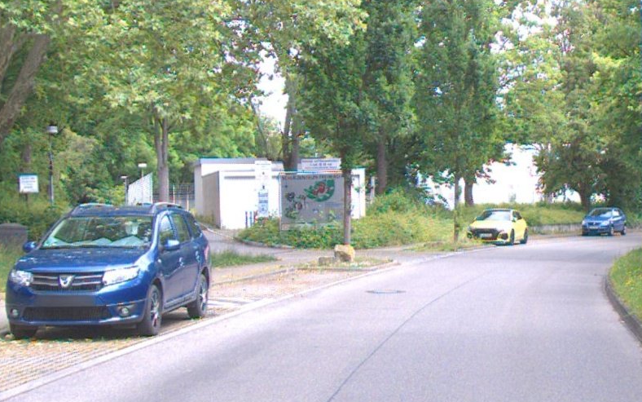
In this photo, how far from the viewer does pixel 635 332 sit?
55.0 feet

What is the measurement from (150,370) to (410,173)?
57981 millimetres

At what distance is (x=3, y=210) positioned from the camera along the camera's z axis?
40.6m

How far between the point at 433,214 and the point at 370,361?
4632 centimetres

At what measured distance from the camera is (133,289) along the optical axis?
51.0ft

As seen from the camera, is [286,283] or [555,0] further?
[555,0]

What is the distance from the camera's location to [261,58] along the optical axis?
100ft

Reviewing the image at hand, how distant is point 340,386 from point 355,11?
18.2m

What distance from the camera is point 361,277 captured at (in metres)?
29.7

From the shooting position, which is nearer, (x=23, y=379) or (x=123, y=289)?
(x=23, y=379)

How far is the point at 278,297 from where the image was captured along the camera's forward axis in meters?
23.1

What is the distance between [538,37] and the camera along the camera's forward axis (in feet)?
225

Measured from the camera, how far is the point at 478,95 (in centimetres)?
4850

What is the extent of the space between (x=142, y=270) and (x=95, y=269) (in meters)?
0.55

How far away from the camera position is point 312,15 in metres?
28.4

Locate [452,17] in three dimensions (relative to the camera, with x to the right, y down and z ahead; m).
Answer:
(4.91, -6.51, 48.74)

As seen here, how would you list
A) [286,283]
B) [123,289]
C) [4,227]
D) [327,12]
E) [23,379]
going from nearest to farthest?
[23,379] < [123,289] < [286,283] < [327,12] < [4,227]

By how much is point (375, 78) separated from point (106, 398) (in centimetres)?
2550

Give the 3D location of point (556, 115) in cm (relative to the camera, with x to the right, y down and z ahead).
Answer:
(1222, -425, 6774)

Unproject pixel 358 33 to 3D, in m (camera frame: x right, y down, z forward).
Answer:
(0.99, -4.11, 33.86)

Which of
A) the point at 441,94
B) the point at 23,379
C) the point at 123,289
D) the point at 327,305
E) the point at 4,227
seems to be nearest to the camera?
the point at 23,379

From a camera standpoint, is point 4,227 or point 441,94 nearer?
point 4,227

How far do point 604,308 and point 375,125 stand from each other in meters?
14.1
